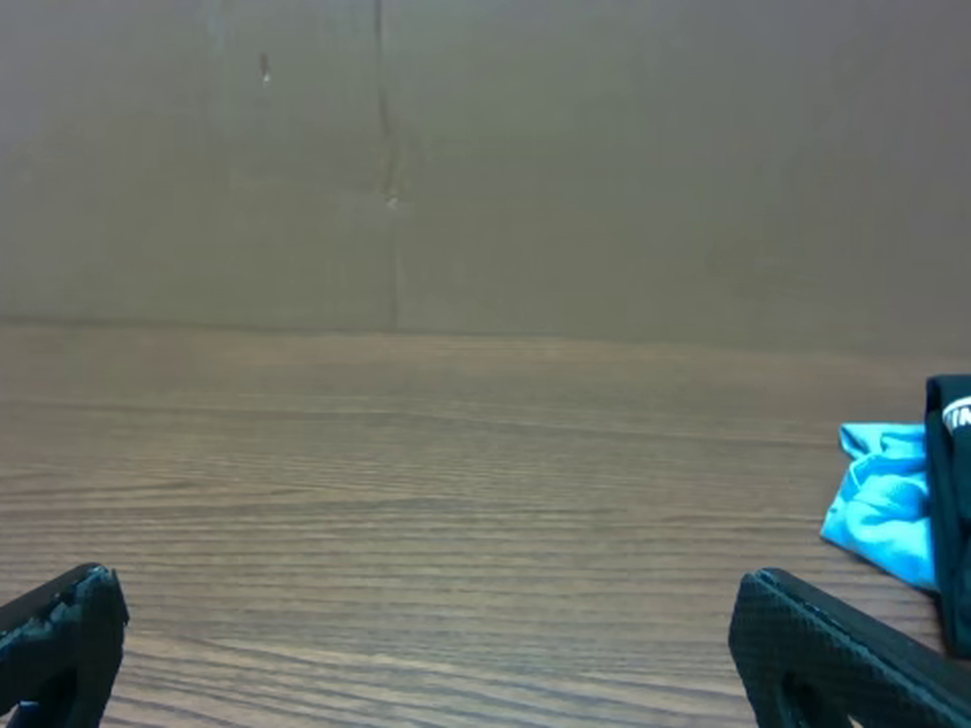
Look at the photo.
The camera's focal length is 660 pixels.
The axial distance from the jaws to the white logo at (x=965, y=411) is 9.4 inches.
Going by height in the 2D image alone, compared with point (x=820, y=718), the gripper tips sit higher.
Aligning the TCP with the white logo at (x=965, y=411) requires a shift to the right.
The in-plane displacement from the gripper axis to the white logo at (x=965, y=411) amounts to 11.4 inches to the right and 3.9 inches down.
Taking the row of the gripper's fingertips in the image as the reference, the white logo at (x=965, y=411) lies above it.
